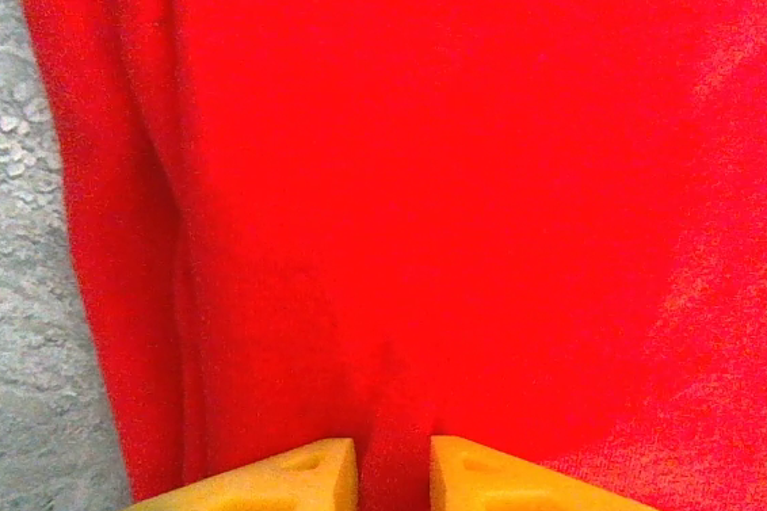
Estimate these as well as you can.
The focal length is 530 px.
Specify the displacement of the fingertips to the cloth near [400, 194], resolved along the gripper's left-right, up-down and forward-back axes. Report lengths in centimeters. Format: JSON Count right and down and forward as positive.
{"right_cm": 0, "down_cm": -4, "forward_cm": 2}
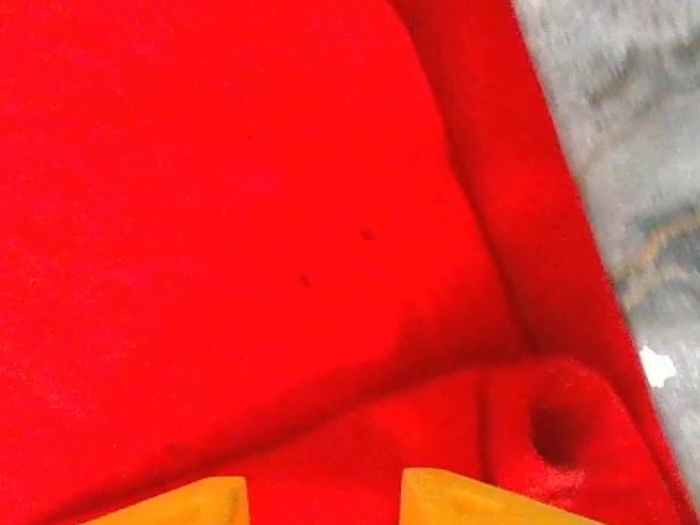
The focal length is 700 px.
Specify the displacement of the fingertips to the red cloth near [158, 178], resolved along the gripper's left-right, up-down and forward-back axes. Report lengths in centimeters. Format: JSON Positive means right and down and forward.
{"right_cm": -3, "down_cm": -2, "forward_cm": 7}
